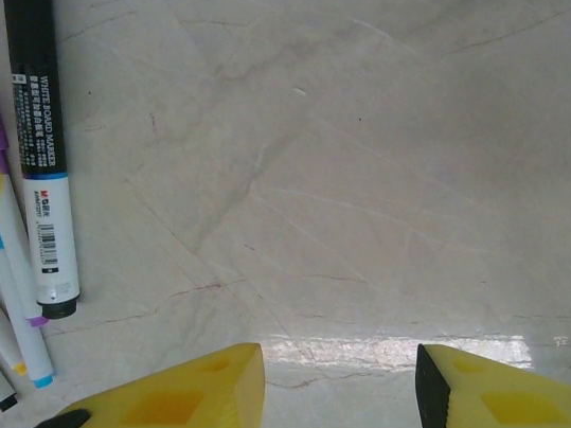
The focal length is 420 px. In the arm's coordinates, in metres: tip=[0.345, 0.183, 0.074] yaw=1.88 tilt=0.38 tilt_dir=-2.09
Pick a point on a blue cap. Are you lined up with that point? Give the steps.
Blue cap: at (43, 381)
Where the gripper would land: (383, 274)
Error right in the picture ≈ -0.168 m
Error up in the picture ≈ -0.069 m
Picture right, in the arm's axes = (cos(yaw), sin(yaw)) = (cos(1.88), sin(1.88)) = (-0.304, 0.953)
Picture up, in the arm's axes = (-sin(yaw), cos(yaw)) = (-0.953, -0.304)
Move = error right × picture right + error up × picture up = -0.168 × (-0.304, 0.953) + (-0.069) × (-0.953, -0.304) = (0.117, -0.139) m
Goal = tip + move = (0.345, 0.183) + (0.117, -0.139) = (0.462, 0.044) m
Distance to move = √(0.117² + (-0.139)²) = 0.182 m
Lined up (within 0.02 m)? 0.182 ≥ 0.02, so no
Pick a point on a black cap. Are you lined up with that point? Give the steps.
Black cap: at (53, 311)
Where the gripper would land: (383, 274)
Error right in the picture ≈ -0.144 m
Error up in the picture ≈ -0.026 m
Picture right, in the arm's axes = (cos(yaw), sin(yaw)) = (cos(1.88), sin(1.88)) = (-0.304, 0.953)
Picture up, in the arm's axes = (-sin(yaw), cos(yaw)) = (-0.953, -0.304)
Move = error right × picture right + error up × picture up = -0.144 × (-0.304, 0.953) + (-0.026) × (-0.953, -0.304) = (0.069, -0.129) m
Goal = tip + move = (0.345, 0.183) + (0.069, -0.129) = (0.414, 0.054) m
Distance to move = √(0.069² + (-0.129)²) = 0.146 m
Lined up (within 0.02 m)? 0.146 ≥ 0.02, so no
